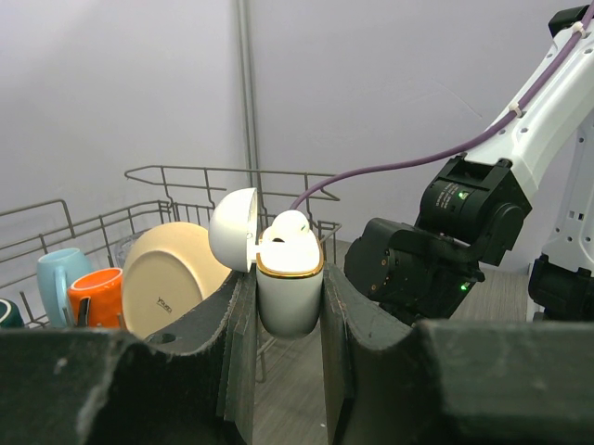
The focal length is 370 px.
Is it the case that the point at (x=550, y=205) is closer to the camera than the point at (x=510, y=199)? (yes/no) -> No.
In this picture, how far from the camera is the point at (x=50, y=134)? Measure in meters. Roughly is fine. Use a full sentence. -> From the viewpoint of this photo, the point at (x=50, y=134) is 0.62m away.
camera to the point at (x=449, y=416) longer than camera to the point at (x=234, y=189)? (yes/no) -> No.
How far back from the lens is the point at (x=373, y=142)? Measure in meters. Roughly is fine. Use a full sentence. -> From the viewpoint of this photo, the point at (x=373, y=142) is 0.86m away.
